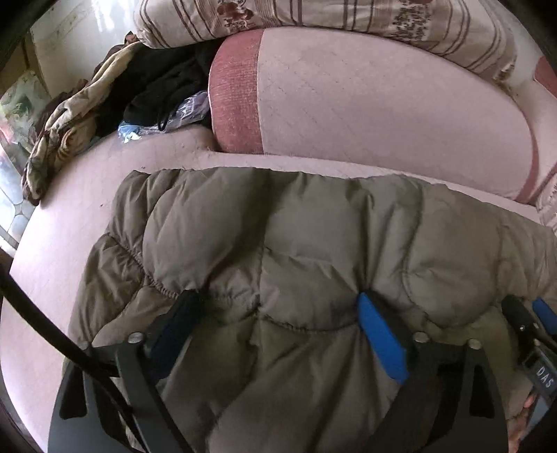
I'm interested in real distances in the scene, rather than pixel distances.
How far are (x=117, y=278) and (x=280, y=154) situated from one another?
29.9 centimetres

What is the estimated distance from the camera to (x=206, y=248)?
0.354 ft

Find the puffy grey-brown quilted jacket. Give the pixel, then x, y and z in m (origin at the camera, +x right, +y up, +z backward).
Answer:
(296,244), at (0.010, -0.005, -0.111)

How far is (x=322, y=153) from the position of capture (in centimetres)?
32.2

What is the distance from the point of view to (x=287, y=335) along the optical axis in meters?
0.100

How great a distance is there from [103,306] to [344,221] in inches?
6.05

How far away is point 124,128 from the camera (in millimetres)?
345

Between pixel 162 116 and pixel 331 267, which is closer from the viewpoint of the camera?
pixel 331 267

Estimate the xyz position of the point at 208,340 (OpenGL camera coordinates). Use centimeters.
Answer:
(-3.6, -5.5, -9.7)

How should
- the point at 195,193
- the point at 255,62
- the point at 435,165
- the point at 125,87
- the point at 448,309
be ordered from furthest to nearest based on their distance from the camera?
the point at 125,87 > the point at 435,165 > the point at 255,62 > the point at 195,193 > the point at 448,309

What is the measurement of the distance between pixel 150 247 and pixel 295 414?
0.124 m

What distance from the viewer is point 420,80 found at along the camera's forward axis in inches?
8.63

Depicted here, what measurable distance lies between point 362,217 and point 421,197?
0.042 meters

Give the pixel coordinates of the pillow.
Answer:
(313, 17)

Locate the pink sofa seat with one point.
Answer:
(70,216)

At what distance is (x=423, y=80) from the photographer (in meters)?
0.218

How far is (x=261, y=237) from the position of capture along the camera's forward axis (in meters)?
0.117

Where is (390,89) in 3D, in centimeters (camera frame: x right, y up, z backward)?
(17.1, 21.8, -23.7)

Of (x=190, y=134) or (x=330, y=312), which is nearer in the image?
(x=330, y=312)

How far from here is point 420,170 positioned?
299 millimetres
